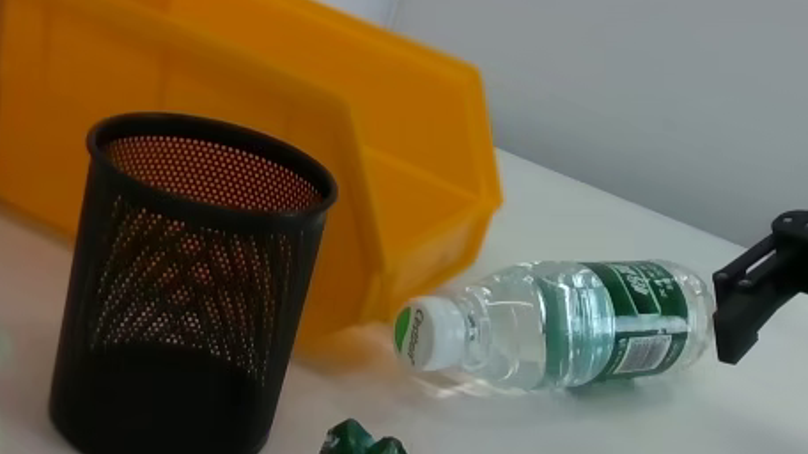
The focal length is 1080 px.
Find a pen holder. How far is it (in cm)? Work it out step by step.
Pixel: (202, 215)
Endpoints: (70, 281), (300, 315)
Apparent span = √((300 - 70)² + (315 - 281)²) = 232 px
Real span ≈ 7.6 cm
Depth = focal length × real span / apparent span = 1080 × 7.6 / 232 = 35.4 cm
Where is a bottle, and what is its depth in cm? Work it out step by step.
Pixel: (550, 323)
Endpoints: (553, 262), (555, 387)
Apparent span = √((555 - 553)² + (387 - 262)²) = 125 px
Real span ≈ 5.8 cm
Depth = focal length × real span / apparent span = 1080 × 5.8 / 125 = 50.1 cm
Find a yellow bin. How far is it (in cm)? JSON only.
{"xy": [112, 31], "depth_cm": 45.1}
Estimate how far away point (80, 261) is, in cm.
35.6
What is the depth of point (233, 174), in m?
0.402
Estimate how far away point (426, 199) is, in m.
0.555
